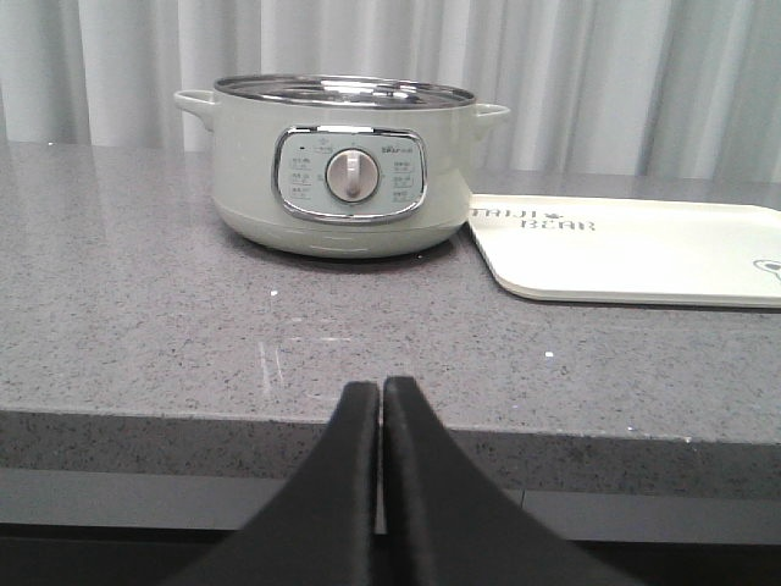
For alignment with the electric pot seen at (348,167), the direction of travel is left.
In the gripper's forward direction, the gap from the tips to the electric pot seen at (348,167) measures 13.2in.
